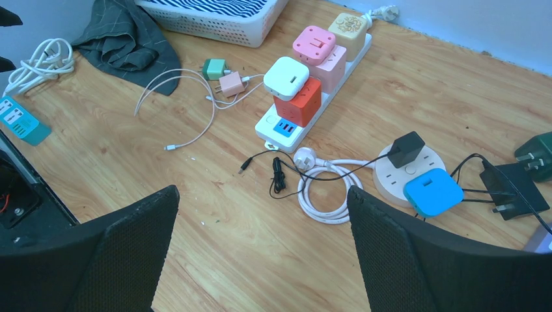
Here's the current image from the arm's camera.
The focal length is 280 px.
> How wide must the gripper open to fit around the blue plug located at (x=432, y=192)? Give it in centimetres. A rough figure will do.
About 7 centimetres across.
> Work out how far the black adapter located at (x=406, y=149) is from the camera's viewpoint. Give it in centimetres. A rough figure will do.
Around 38 centimetres.
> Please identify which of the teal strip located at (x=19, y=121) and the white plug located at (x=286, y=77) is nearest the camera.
The nearer one is the white plug.
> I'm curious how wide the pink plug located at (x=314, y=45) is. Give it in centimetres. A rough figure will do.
I'd put it at 6 centimetres.
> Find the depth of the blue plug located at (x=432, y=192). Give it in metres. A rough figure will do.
Estimated at 0.38 metres.
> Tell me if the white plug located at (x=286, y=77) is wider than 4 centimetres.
Yes.
